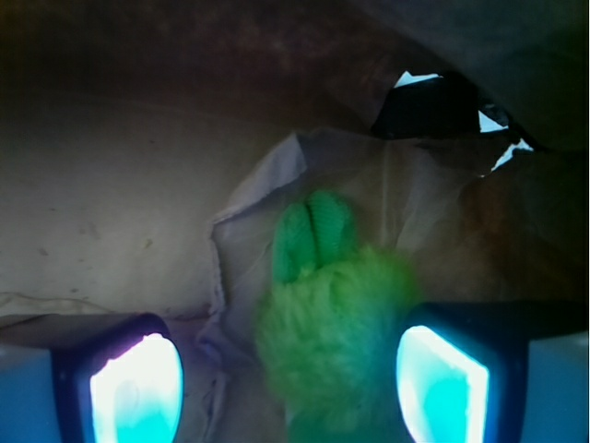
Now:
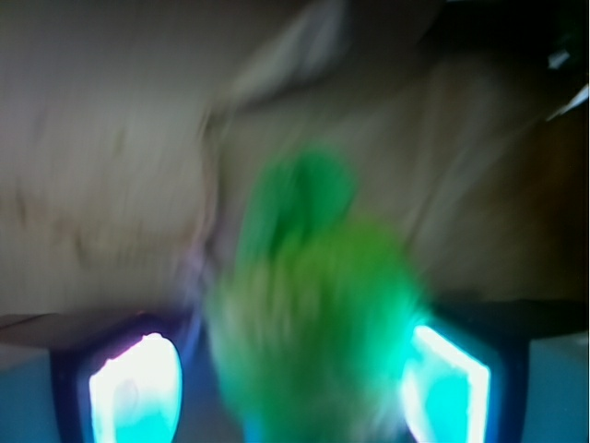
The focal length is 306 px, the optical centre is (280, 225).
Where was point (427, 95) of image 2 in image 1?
[377, 177]
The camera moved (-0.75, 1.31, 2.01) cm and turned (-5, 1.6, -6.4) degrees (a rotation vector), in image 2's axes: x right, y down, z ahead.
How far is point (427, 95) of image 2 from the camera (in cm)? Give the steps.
Same point in image 1: (377, 177)
Lens distortion: small
Without the rotation = (377, 177) rotated by (5, -1.6, 6.4) degrees = (375, 161)
Shift in y = 161 - 95 = 66 px
Pixels from centre = 161 - 225 = -64 px
Depth = (focal length * move down - pixels from centre * move ahead) / shift = (306 * 1.31 - (-64) * 2.01) / 66 = (400.86 - (-128.64)) / 66 = 529.5 / 66 = 8.0 cm
